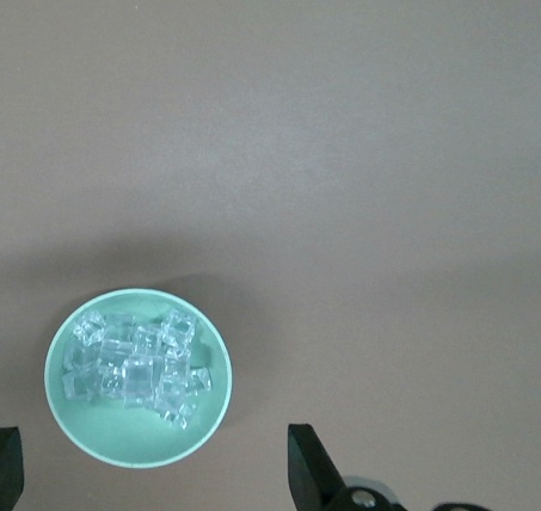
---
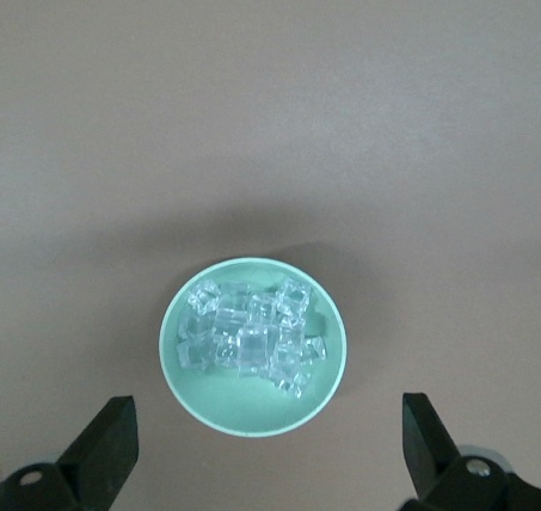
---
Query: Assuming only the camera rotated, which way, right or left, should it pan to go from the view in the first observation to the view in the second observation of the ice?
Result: left
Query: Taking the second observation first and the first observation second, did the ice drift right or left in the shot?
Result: left
